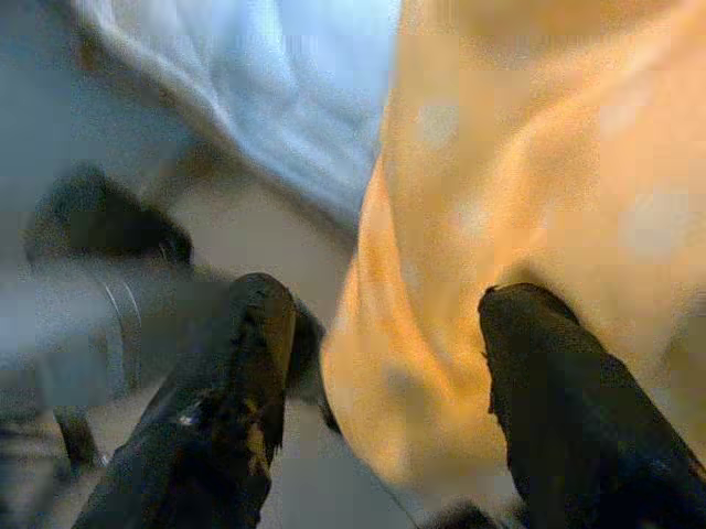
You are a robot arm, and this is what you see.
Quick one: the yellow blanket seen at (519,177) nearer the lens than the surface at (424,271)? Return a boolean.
True
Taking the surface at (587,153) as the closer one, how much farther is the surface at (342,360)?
0.089 m
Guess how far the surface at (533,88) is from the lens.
0.090 m
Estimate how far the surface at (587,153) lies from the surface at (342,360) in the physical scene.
0.117 m
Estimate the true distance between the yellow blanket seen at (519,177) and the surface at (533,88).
0.018 m
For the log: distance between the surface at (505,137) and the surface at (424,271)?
0.042 m
